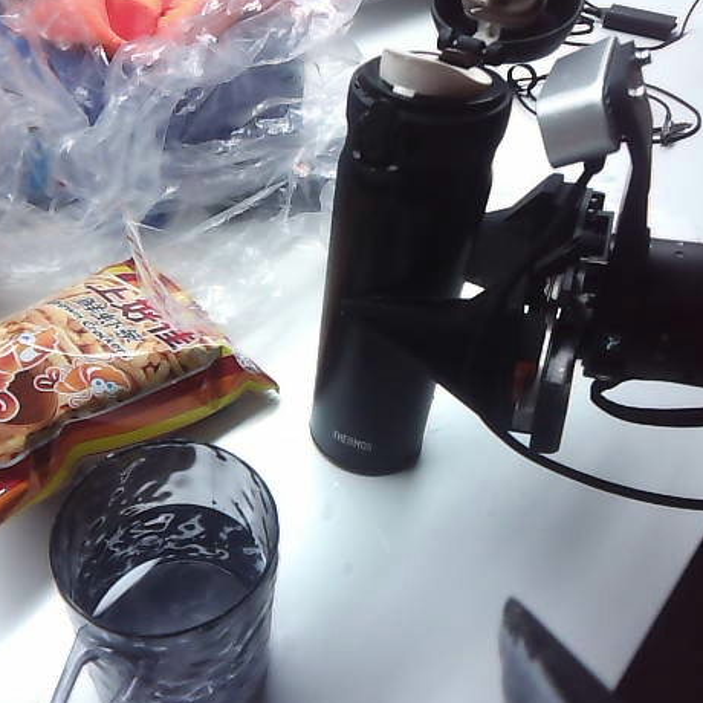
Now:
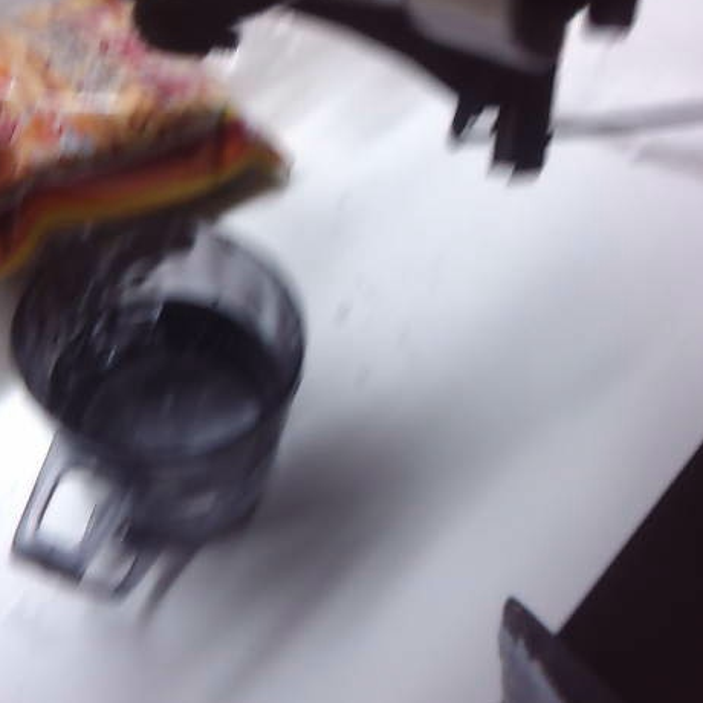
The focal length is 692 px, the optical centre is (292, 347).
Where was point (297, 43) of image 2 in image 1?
[283, 289]
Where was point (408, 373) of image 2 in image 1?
[394, 559]
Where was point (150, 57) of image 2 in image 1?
[162, 315]
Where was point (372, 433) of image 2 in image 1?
[364, 617]
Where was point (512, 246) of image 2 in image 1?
[477, 440]
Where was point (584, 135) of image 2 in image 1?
hidden
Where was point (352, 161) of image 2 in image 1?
hidden
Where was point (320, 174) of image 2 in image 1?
[307, 392]
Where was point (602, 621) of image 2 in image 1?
out of view
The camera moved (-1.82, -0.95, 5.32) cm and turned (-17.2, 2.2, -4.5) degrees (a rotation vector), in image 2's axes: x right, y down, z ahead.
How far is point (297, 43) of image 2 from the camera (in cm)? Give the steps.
Same point in image 1: (283, 289)
Lens distortion: small
With the camera's turn undone = (283, 289) rotated by (17.2, -2.2, 4.5) degrees = (268, 66)
Parallax in x = 268 - 297 = -29 px
Pixels from centre = 268 - 292 = -24 px
Depth = (focal length * move right - pixels from centre * move ahead) / parallax = (692 * (-1.82) - (-24) * 5.32) / (-29) = (-1259.44 - (-127.68)) / (-29) = -1131.76 / (-29) = 39.0 cm
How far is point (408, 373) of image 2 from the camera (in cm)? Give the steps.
Same point in image 1: (394, 559)
Lens distortion: small
With the camera's turn undone = (394, 559) rotated by (17.2, -2.2, 4.5) degrees = (355, 351)
Parallax in x = 355 - 408 = -53 px
Pixels from centre = 355 - 292 = 63 px
Depth = (focal length * move right - pixels from centre * move ahead) / parallax = (692 * (-1.82) - 63 * 5.32) / (-53) = (-1259.44 - 335.16) / (-53) = -1594.6 / (-53) = 30.1 cm
